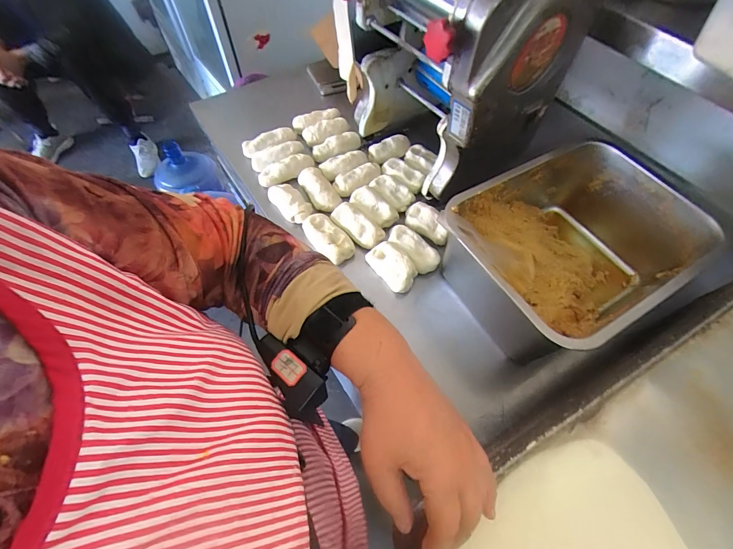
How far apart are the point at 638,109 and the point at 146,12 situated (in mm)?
2448

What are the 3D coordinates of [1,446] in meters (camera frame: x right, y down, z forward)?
(-0.142, 0.067, 0.132)

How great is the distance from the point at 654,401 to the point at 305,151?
0.711m

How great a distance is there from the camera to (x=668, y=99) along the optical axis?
73.7 centimetres

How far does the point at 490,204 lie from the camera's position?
0.549 m

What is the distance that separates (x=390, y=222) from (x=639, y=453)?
47.4 centimetres

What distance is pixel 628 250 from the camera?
635 mm

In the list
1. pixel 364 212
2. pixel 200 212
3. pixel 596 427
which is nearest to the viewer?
pixel 200 212

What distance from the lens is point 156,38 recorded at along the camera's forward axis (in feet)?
6.423

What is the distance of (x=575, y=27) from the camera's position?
1.608 feet

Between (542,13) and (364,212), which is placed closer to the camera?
(542,13)

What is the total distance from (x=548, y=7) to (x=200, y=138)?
176.8 cm

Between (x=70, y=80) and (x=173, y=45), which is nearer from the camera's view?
(x=70, y=80)

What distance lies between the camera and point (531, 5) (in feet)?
1.343

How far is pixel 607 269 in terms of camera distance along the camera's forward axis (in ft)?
2.020

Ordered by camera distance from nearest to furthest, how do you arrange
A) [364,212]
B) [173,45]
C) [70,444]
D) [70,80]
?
[70,444] → [364,212] → [70,80] → [173,45]

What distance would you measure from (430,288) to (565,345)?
238mm

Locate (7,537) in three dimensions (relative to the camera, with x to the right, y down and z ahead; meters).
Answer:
(-0.128, 0.093, 0.121)

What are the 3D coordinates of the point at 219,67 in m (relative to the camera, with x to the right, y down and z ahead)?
(-0.582, -0.821, 1.349)

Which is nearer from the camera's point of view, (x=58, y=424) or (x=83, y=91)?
(x=58, y=424)

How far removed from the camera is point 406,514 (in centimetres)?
23.9

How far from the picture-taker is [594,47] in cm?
77.2

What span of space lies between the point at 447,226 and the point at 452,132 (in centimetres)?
17.5
